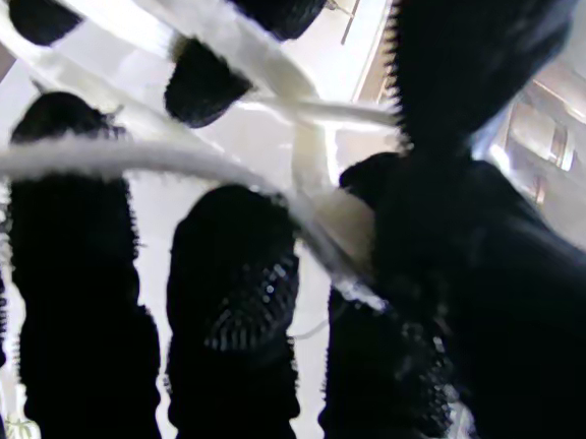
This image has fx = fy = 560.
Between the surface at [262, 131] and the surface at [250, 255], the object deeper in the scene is the surface at [262, 131].
